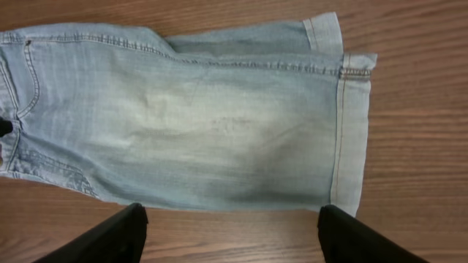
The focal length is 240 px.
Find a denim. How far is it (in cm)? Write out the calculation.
Position in the image: (208, 120)
Endpoints: (183, 209), (188, 35)
Apparent size = sqrt((188 - 183)**2 + (209 - 35)**2) = 174 px
Actual size ~ 23.7 cm
Distance from the camera = focal length * actual size / apparent size = 240 * 23.7 / 174 = 32.7 cm
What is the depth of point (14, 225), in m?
0.387
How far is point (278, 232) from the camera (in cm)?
30.9
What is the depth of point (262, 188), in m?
0.307
